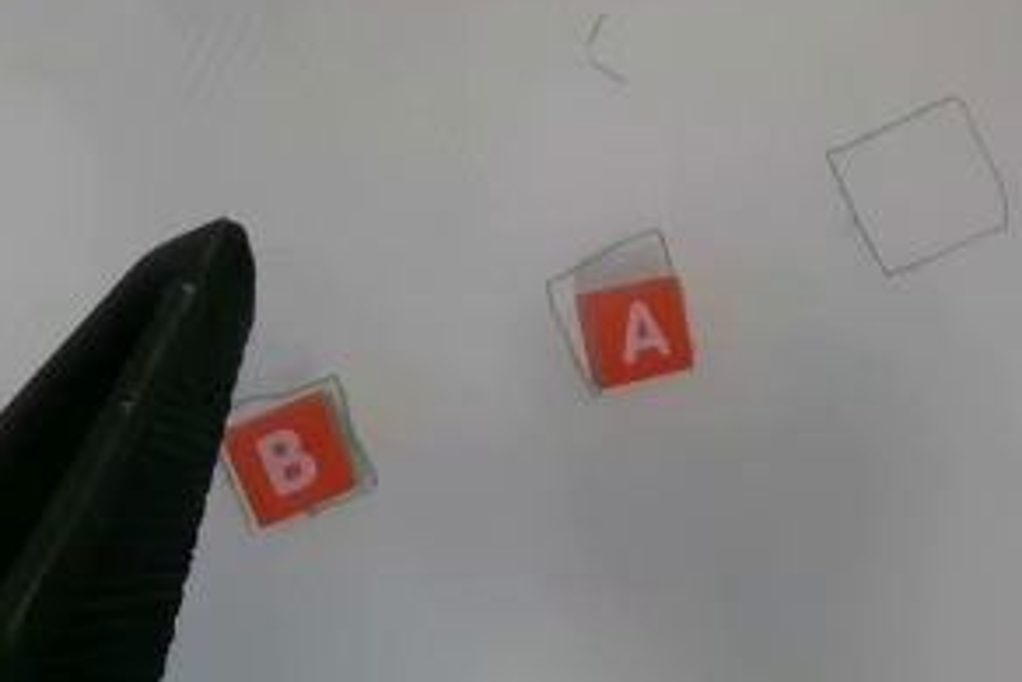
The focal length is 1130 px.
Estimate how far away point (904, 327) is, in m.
0.391
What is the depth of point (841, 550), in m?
0.383
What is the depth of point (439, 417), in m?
0.346
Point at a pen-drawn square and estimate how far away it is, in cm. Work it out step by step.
Pixel: (918, 173)
Opposite edges: (892, 123), (951, 250)
Size in the image = √((951 - 892)² + (250 - 123)²) = 140 px
Actual size ≈ 4.9 cm
Depth = focal length · actual size / size in the image = 1130 · 4.9 / 140 = 39.5 cm
